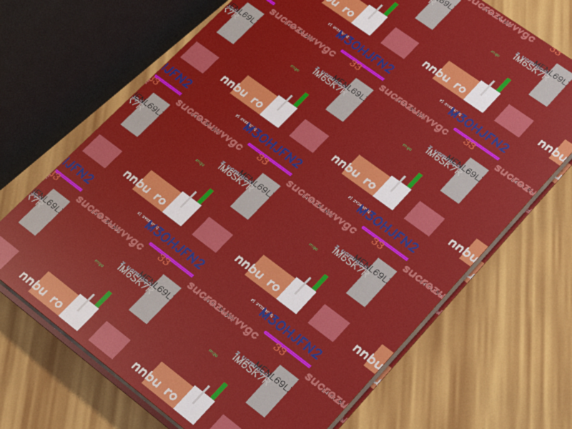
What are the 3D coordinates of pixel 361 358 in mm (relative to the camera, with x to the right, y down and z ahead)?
(25, 49, 577)

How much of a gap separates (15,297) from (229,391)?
0.289 feet

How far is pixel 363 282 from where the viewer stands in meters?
0.591

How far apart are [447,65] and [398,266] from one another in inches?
3.39

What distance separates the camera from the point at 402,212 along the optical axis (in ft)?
1.981

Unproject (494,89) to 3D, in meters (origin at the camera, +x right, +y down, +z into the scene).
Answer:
(0.077, -0.046, 0.629)

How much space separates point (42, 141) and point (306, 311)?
0.120m

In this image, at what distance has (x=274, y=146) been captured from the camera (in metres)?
0.617

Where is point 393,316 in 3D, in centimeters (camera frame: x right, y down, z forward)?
(3.7, 3.5, 58.5)

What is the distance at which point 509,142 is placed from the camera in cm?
61.8

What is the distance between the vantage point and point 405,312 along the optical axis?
0.585 metres

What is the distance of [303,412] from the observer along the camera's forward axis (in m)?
0.568

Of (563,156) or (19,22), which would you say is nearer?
(19,22)

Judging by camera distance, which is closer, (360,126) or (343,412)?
(343,412)

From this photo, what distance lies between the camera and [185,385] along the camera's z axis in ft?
1.878

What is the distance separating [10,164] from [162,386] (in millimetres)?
106

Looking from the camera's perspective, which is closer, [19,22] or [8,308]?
[19,22]

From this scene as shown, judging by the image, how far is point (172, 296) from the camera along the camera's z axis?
0.588 metres

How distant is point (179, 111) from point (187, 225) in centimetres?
4.8

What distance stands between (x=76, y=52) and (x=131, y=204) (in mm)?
57

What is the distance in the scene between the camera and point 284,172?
2.008 feet
